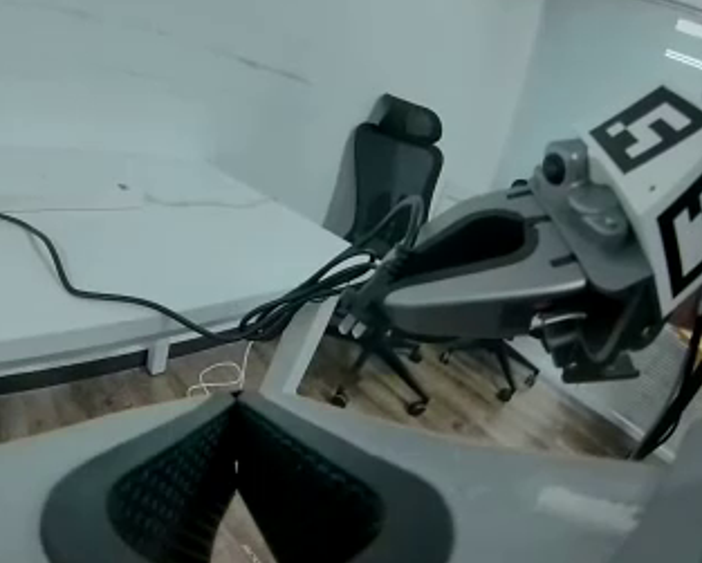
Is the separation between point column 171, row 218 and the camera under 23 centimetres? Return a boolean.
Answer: False
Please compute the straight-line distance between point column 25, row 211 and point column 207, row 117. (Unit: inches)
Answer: My estimate is 24.2 inches.
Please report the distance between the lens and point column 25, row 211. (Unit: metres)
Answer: 0.293 metres.
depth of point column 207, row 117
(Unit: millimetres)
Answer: 785 millimetres.
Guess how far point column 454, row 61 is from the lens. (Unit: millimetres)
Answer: Its depth is about 1718 millimetres.
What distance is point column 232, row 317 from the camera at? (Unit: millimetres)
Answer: Looks like 351 millimetres.
